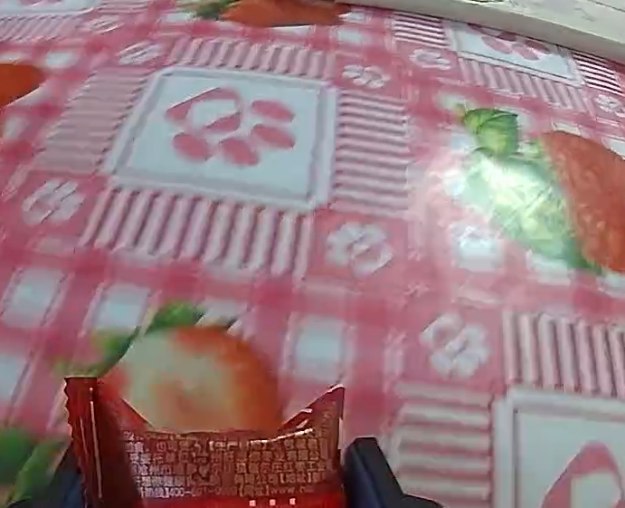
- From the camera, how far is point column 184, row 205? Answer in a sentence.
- The range from the camera to point column 184, row 205 is 17.0 cm.
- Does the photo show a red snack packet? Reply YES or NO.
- YES
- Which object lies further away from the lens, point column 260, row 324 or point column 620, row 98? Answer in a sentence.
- Of point column 260, row 324 and point column 620, row 98, the more distant from the viewpoint is point column 620, row 98.
